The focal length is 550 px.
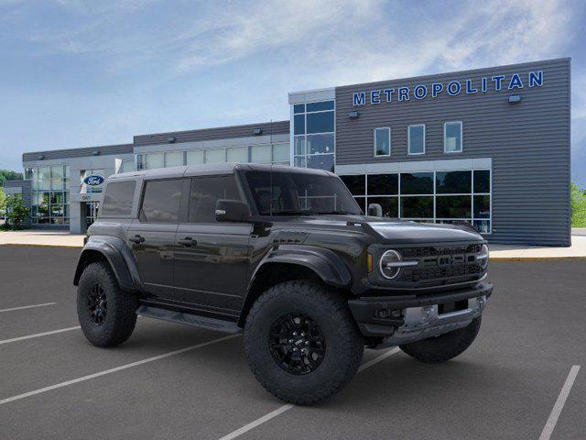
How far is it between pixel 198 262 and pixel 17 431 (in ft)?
6.84

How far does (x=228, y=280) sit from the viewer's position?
5.08 meters

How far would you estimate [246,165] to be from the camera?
547cm

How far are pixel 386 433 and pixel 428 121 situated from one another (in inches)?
924

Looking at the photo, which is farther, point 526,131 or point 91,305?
point 526,131

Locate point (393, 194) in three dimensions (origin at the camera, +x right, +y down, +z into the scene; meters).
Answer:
(4.86, -1.22, 26.67)

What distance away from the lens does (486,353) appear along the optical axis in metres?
6.14

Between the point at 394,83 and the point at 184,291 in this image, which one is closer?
the point at 184,291

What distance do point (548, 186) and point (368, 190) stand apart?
26.7 ft

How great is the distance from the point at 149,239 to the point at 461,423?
11.6 feet

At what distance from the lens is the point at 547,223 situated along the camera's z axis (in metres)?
23.5

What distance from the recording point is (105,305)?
6301 mm

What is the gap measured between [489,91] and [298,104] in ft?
31.1

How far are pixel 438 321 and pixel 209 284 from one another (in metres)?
2.14

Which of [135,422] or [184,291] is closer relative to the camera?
[135,422]

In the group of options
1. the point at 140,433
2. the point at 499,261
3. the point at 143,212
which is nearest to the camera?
the point at 140,433

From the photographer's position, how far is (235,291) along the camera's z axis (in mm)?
5027

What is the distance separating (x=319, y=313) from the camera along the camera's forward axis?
4.30 m

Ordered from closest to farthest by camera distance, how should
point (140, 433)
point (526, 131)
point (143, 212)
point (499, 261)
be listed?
point (140, 433) → point (143, 212) → point (499, 261) → point (526, 131)

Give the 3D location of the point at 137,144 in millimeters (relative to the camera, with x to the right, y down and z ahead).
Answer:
(-10850, -5281, 38500)

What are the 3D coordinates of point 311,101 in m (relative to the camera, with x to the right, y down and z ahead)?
(0.97, -6.12, 28.42)

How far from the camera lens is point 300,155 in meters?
29.0

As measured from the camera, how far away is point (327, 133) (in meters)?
28.3
